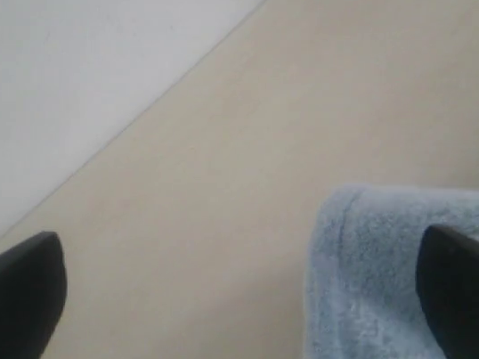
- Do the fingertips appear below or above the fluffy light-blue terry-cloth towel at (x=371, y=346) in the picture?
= Above.
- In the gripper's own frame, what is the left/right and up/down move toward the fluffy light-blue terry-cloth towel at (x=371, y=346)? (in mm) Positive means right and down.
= (49, 56)
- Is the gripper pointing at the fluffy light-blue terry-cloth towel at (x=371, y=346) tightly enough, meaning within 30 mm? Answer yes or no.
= No.
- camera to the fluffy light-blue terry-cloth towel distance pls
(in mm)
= 172
